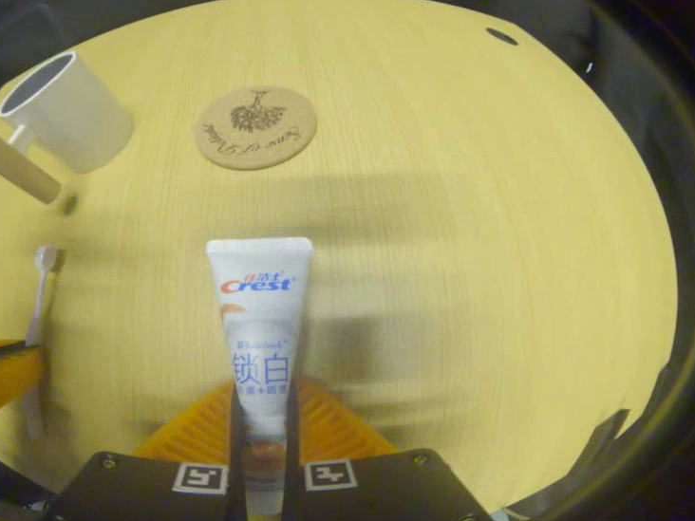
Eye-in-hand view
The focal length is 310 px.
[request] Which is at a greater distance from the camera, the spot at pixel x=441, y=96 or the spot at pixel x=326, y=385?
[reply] I'd go with the spot at pixel x=441, y=96.
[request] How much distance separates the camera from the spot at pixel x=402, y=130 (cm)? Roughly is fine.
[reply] The camera is 19 cm from the spot at pixel x=402, y=130.
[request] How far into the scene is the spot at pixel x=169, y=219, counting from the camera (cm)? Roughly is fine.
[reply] Looks like 16 cm.
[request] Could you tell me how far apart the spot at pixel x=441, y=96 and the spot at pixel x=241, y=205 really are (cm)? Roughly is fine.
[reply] They're about 19 cm apart.
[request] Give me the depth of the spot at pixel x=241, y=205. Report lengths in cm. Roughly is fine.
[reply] Somewhere near 16 cm.
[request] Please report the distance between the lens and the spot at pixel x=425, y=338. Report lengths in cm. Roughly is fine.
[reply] Estimated at 15 cm.
